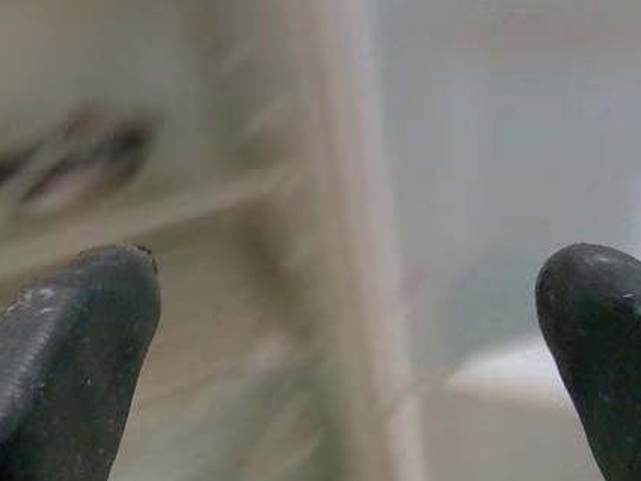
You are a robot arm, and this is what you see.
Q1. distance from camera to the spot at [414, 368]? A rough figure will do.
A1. Somewhere near 14 in.

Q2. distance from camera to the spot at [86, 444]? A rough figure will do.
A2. Somewhere near 3 in.

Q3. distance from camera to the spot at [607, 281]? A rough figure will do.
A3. Somewhere near 3 in.

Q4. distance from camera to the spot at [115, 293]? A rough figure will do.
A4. Somewhere near 3 in.

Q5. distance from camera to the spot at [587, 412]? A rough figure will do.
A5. Somewhere near 3 in.

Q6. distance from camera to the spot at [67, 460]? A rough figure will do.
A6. Somewhere near 3 in.

